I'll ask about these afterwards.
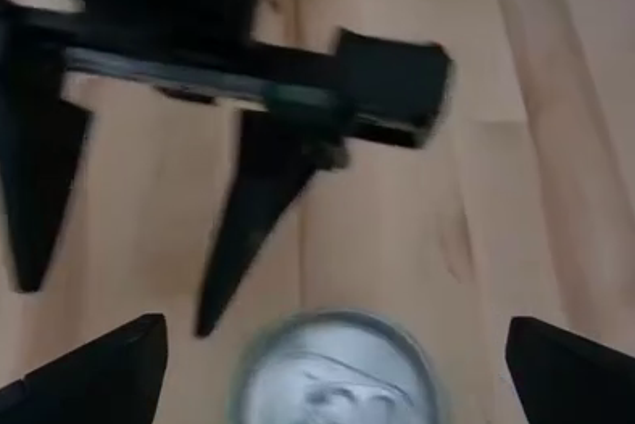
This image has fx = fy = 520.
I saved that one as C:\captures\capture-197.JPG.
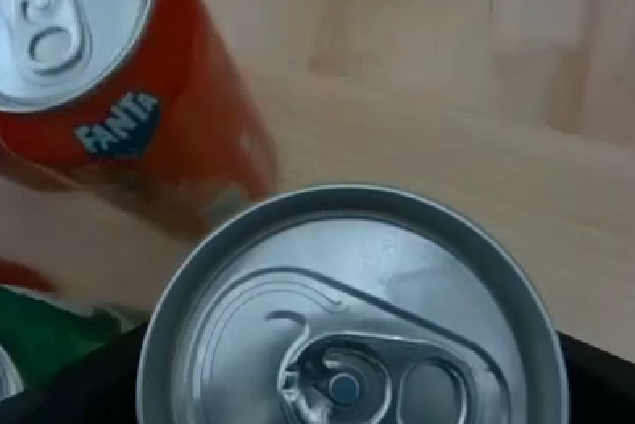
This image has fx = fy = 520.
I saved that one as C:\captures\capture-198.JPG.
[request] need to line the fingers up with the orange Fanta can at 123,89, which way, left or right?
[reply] Left
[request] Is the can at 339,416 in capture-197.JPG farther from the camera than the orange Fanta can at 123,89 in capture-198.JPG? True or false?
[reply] True
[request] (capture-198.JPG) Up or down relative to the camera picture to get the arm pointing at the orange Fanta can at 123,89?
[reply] Up
